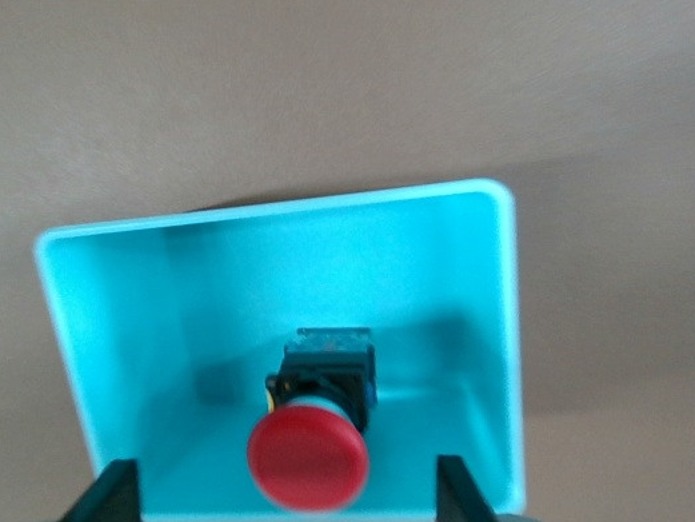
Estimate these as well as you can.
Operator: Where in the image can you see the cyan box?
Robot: (146, 337)
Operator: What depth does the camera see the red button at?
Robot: 15.5 centimetres.
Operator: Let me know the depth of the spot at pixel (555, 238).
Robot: 21.2 centimetres.
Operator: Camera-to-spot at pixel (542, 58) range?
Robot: 19.7 centimetres.
